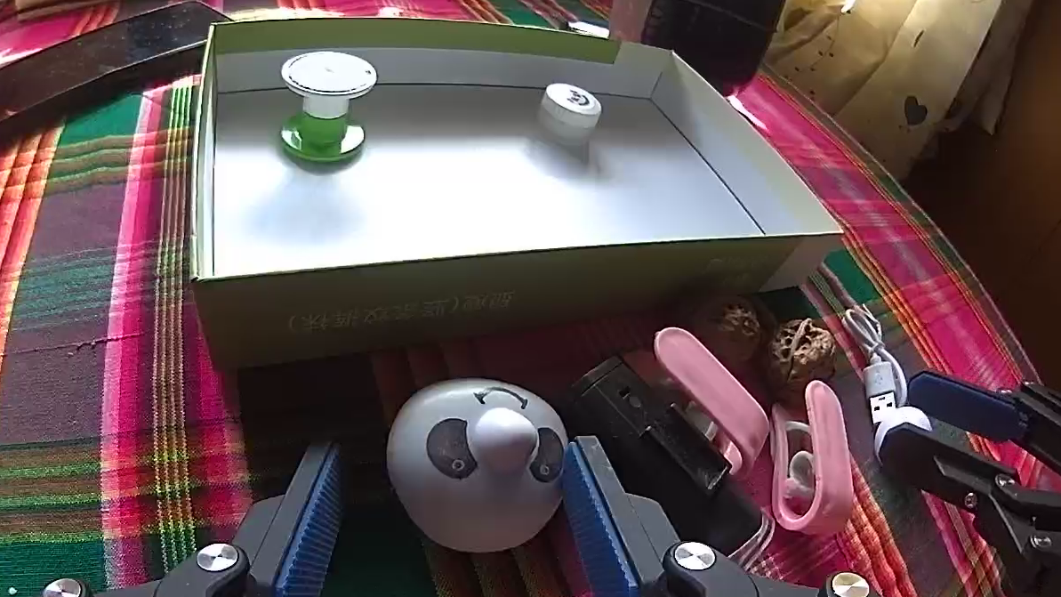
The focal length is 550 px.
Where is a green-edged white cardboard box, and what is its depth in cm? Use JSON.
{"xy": [460, 222], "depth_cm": 18.9}
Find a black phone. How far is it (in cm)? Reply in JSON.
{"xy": [158, 45], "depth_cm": 22.0}
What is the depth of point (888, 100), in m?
0.643
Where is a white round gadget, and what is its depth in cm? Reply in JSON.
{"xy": [475, 451], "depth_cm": 11.3}
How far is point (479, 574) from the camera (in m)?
0.117
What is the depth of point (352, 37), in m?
0.213
